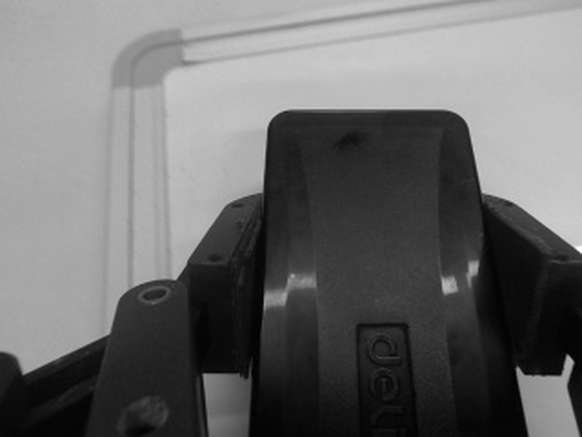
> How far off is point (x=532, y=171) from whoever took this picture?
11.6cm from the camera.
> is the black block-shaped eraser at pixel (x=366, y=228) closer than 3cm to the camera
nope
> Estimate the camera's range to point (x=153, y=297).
6.9cm or so.
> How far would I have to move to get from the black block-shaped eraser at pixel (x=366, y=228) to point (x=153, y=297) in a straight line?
4.3cm or so.
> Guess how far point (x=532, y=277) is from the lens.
I'd say 6.7cm.
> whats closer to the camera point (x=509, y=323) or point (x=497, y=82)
Point (x=509, y=323) is closest.
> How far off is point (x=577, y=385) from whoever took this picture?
It's roughly 6.3cm from the lens.
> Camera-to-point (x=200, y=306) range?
Estimated at 7.0cm.
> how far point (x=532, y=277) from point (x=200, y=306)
Somewhere around 5.9cm.
